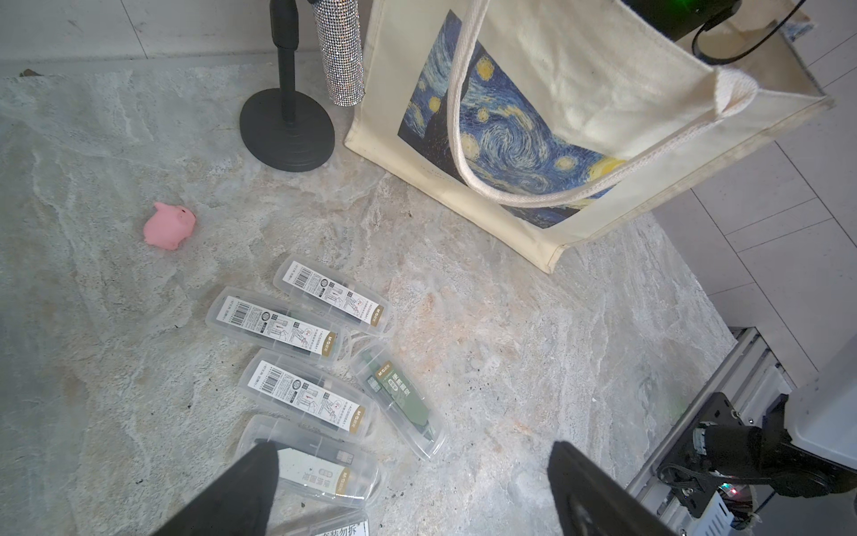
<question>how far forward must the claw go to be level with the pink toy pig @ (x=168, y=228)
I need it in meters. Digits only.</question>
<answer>0.217</answer>
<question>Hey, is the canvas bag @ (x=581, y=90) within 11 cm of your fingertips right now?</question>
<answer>No</answer>
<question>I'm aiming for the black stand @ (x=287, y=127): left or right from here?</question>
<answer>left</answer>
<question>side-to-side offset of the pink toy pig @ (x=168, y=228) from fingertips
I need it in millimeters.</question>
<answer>left by 238</answer>
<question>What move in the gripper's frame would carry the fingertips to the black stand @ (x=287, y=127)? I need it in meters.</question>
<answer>left by 0.160; up by 0.080; forward by 0.349</answer>
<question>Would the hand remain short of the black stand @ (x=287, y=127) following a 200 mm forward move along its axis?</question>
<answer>Yes</answer>
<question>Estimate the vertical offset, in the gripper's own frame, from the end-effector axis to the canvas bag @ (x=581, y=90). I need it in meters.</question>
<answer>up by 0.106</answer>
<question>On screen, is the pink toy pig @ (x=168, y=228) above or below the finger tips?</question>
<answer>Above</answer>
